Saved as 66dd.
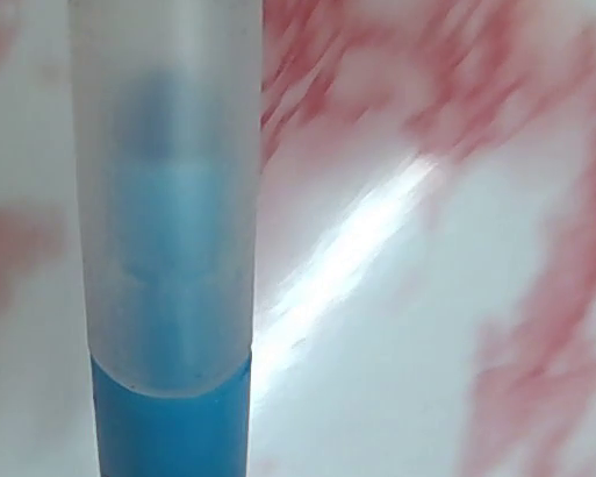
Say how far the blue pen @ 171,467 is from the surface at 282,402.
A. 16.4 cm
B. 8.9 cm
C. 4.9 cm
B.
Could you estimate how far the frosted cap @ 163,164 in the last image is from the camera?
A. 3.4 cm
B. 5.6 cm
B.
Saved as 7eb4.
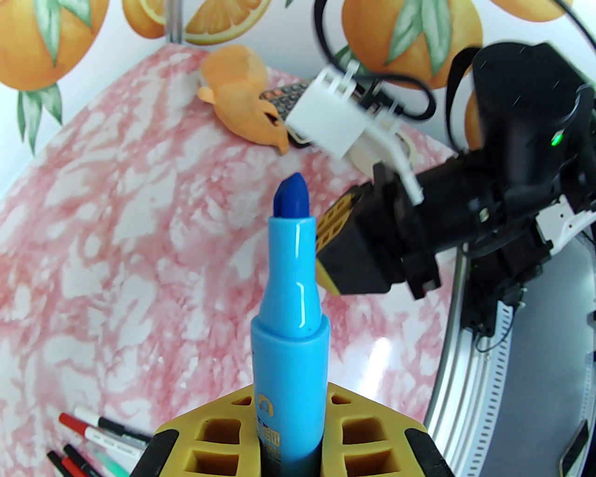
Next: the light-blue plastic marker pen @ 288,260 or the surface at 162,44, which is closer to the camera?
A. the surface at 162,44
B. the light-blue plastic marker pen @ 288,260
B.
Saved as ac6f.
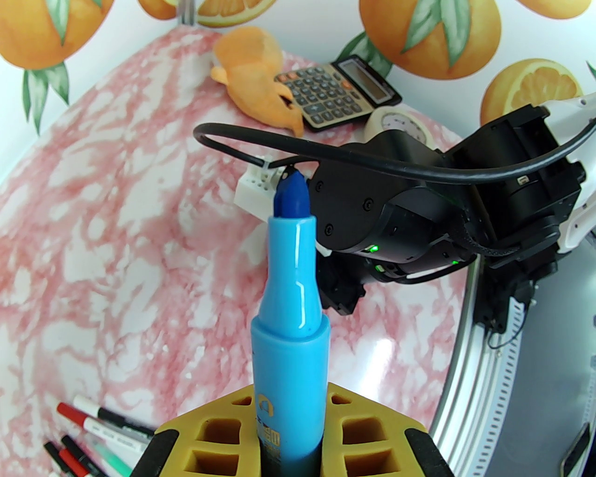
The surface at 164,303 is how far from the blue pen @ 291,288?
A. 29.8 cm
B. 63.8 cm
A.
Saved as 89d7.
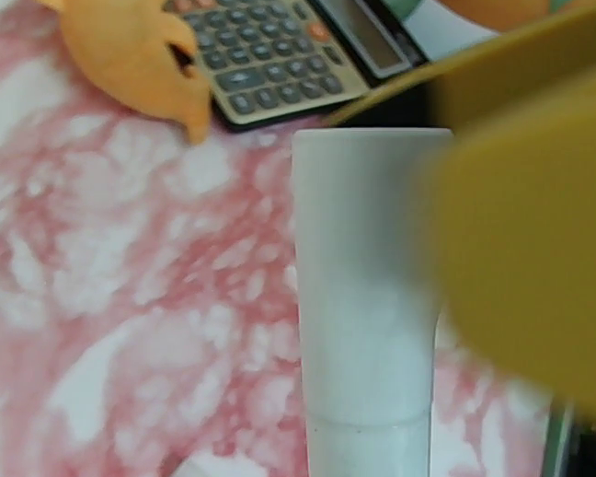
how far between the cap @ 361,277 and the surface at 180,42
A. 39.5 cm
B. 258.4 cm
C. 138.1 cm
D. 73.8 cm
A.
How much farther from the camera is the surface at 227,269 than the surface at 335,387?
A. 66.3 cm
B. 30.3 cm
B.
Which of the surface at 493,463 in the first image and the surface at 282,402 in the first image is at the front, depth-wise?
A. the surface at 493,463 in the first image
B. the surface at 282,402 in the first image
B.
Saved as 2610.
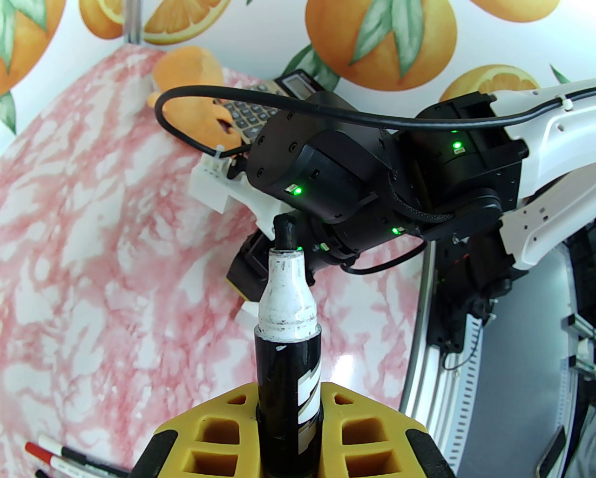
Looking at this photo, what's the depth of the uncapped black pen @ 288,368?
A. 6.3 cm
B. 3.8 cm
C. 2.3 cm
A.
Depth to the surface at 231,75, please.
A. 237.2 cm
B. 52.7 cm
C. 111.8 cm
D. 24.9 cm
B.
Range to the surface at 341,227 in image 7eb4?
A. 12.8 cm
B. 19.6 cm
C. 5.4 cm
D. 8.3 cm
B.
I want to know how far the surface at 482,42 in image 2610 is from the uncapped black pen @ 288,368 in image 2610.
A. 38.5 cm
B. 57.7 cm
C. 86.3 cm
B.
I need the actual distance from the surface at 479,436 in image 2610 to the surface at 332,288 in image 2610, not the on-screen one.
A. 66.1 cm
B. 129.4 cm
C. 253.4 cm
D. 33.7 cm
D.
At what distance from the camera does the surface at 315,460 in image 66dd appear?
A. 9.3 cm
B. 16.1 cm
B.
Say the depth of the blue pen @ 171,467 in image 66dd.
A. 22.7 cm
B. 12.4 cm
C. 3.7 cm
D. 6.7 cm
D.
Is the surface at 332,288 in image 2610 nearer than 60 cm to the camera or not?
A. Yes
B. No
A.
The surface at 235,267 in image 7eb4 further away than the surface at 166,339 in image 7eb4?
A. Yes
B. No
A.
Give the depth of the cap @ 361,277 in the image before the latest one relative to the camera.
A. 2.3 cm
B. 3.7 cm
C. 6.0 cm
C.
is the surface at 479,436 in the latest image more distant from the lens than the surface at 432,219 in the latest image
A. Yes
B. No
A.
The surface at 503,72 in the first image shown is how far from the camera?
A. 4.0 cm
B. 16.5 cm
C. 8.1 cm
B.
